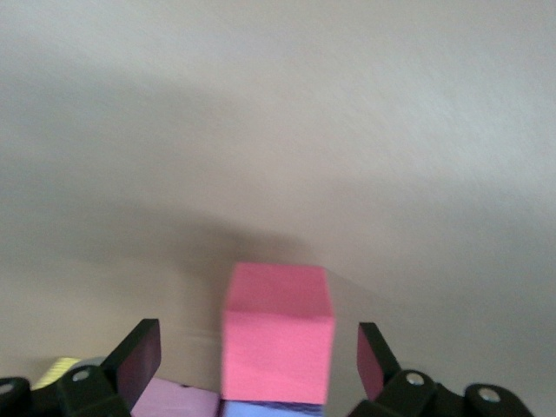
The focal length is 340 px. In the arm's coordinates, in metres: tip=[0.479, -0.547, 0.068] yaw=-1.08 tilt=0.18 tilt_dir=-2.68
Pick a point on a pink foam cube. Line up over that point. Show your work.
Pink foam cube: at (278, 344)
Going straight down, the gripper lands at: (259, 337)
Error right in the image ≈ 0.009 m
Error up in the image ≈ -0.004 m
Image right, in the arm's axes = (cos(yaw), sin(yaw)) = (cos(-1.08), sin(-1.08)) = (0.471, -0.882)
Image up, in the arm's axes = (-sin(yaw), cos(yaw)) = (0.882, 0.471)
Move = error right · image right + error up · image up = 0.009 · (0.471, -0.882) + (-0.004) · (0.882, 0.471) = (0.001, -0.010) m
Target = tip + move = (0.479, -0.547) + (0.001, -0.010) = (0.480, -0.557) m
Distance to move = √(0.001² + (-0.010)²) = 0.010 m
Lined up already (within 0.02 m)? 0.010 < 0.02, so yes
